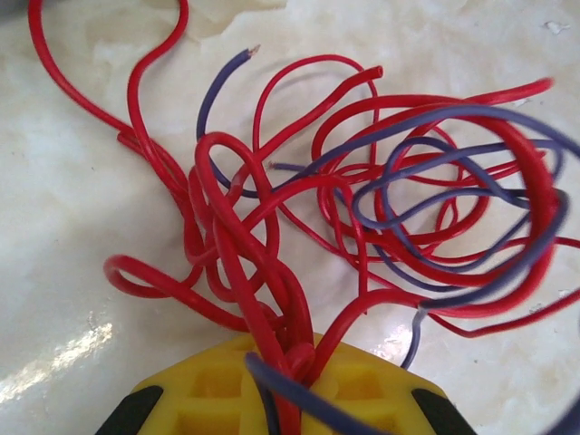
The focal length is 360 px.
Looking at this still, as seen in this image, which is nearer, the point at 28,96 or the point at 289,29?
the point at 28,96

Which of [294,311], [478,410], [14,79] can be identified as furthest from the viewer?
[478,410]

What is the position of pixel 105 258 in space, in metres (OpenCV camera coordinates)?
(-0.045, 0.010, 0.090)

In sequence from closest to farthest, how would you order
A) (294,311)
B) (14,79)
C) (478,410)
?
(294,311) → (14,79) → (478,410)

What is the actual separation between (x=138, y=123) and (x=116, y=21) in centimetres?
3.4

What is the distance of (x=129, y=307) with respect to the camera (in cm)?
9.0

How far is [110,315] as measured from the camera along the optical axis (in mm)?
88

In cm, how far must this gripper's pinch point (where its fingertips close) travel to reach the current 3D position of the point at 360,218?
4.0

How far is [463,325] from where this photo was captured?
0.392 ft

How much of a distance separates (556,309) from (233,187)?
12.9 cm

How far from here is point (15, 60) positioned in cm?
9.2

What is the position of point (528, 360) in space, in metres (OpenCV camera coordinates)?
(0.087, 0.050, 0.126)

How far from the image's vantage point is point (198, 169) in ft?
0.219

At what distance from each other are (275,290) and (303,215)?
0.045 meters

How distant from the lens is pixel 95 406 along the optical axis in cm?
8.4

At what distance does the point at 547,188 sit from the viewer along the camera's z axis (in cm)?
6.4

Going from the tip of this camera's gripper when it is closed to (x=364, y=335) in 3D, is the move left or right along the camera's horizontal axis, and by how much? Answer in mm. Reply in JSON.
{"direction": "right", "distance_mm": 24}

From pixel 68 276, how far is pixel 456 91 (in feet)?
0.481

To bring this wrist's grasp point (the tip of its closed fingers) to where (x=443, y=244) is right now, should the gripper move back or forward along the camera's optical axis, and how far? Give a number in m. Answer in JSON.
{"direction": "forward", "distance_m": 0.030}

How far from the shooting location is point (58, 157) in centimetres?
9.1

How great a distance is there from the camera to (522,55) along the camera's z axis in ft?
0.509

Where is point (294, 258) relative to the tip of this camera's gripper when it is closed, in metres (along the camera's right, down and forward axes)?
(0.002, -0.023, 0.012)

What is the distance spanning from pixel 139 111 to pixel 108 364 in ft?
0.215

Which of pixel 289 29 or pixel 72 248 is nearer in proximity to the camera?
pixel 72 248

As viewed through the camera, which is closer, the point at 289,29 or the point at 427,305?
the point at 427,305

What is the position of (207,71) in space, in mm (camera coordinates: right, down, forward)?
(-23, -46, 108)

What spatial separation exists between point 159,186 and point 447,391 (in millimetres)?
109
